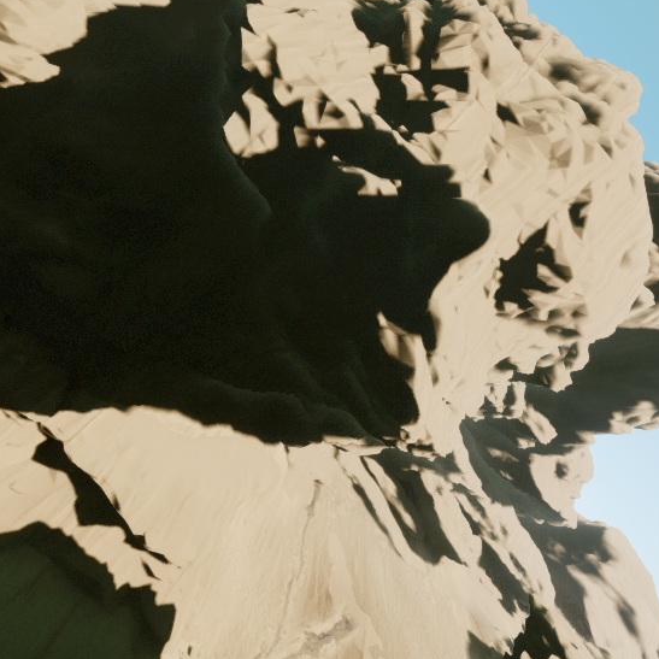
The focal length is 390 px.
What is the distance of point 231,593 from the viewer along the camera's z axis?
2449 centimetres

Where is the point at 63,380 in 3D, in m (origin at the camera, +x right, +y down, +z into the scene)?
(-12.89, 2.42, 17.95)

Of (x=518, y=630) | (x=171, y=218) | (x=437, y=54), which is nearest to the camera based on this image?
(x=171, y=218)

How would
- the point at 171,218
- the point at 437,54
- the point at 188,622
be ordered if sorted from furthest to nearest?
1. the point at 188,622
2. the point at 437,54
3. the point at 171,218

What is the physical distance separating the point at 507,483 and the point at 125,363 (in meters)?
64.3

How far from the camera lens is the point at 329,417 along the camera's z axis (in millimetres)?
26148

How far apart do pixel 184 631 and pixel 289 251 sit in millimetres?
21388

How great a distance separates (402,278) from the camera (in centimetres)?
1203

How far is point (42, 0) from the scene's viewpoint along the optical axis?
12906 millimetres

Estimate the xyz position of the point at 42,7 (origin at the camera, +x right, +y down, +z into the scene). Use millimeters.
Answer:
(-10411, -11668, 12896)

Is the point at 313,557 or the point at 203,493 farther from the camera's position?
the point at 313,557

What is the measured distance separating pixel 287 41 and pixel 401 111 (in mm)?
5451

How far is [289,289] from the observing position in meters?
12.0

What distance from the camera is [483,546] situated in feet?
173

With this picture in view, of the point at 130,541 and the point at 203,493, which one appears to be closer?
the point at 130,541

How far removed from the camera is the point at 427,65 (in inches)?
765

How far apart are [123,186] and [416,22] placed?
1707cm

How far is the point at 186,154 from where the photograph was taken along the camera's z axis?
50.6 feet

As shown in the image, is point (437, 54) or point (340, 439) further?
point (340, 439)

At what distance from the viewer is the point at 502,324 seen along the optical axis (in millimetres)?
21474

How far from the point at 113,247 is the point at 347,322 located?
34.1 feet

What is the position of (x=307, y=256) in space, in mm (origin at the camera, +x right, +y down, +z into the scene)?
(-768, -2487, 12808)

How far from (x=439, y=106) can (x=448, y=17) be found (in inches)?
403
